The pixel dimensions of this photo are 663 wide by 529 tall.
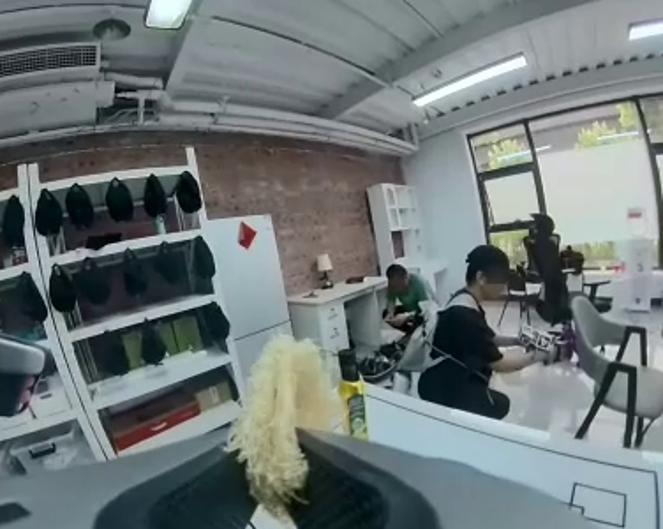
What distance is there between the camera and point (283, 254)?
9.054 feet

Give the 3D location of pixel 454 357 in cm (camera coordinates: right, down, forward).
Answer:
(60.6, 42.9, 123.2)

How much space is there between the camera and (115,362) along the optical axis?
44.08 inches

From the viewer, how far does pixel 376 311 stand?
2.83 m

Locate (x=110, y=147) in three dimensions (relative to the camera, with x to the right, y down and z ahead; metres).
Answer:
(-1.708, -1.022, 1.620)

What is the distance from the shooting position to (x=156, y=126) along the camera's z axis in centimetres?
179.7

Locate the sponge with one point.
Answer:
(277,411)

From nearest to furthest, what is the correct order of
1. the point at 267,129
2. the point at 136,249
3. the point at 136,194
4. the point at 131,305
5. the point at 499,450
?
the point at 499,450, the point at 136,249, the point at 136,194, the point at 131,305, the point at 267,129

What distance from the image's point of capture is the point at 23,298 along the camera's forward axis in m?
0.77

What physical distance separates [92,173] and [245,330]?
174.6 cm

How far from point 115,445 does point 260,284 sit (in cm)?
150.3

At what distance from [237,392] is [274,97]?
293.1cm

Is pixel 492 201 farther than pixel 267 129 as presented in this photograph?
Yes

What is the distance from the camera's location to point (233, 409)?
1.67 metres

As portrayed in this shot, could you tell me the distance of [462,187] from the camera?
4.09m

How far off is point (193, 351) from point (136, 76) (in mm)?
2096

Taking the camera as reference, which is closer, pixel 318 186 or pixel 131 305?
pixel 131 305

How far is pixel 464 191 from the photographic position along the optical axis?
4096 mm
